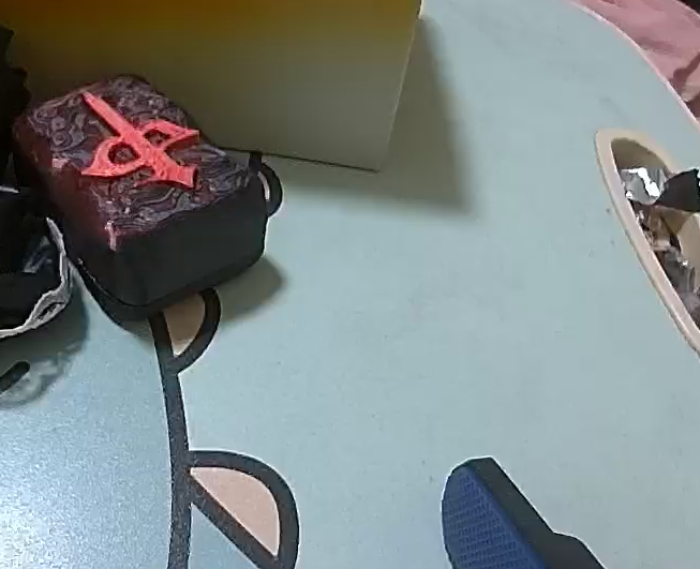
**How far is the orange open box near 61,1 from where the picture was taken?**
approximately 0.136m

**How far is the red emblem near 169,168 from where the picture was taken?**
approximately 0.128m

**How far is pixel 630,125 from where the picture was taken?**
approximately 0.238m

**How far is pixel 564,538 from where the picture was taken?**
approximately 0.088m

**How far is pixel 589,114 from where the picture was taken?**
approximately 0.235m

